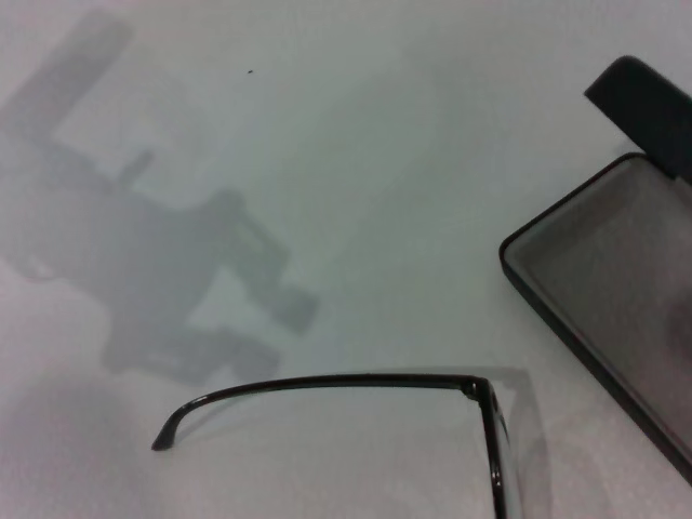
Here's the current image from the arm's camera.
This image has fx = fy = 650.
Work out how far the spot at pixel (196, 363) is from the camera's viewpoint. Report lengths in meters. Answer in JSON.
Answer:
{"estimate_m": 0.289}
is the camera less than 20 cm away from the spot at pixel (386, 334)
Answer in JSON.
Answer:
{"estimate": false}
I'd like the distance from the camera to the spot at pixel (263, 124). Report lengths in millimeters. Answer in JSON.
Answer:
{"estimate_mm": 331}
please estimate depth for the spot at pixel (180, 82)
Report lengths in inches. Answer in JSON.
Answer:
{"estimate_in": 14.1}
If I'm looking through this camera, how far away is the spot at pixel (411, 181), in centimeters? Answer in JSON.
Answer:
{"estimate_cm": 29.5}
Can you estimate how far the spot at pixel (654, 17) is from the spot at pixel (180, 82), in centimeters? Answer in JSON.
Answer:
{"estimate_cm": 23.8}
